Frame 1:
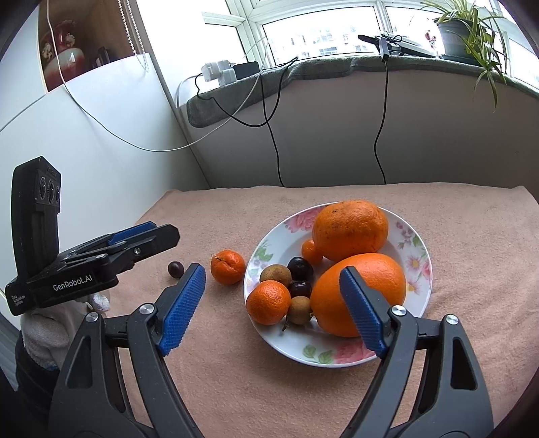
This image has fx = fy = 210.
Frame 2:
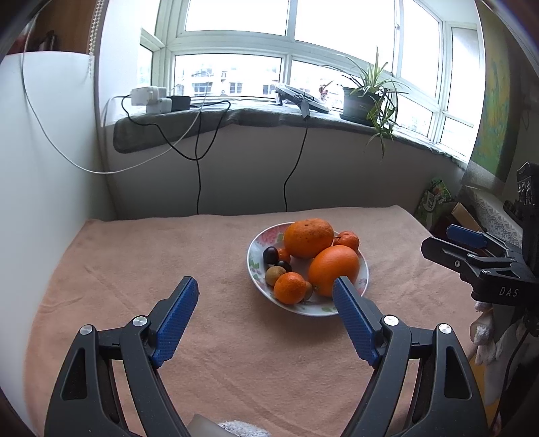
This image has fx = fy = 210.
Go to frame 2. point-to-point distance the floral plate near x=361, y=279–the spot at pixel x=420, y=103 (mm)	1961
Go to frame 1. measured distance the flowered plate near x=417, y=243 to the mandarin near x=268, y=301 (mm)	150
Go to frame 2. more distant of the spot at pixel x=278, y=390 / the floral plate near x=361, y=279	floral plate near x=361, y=279
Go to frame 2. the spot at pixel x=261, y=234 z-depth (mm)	321
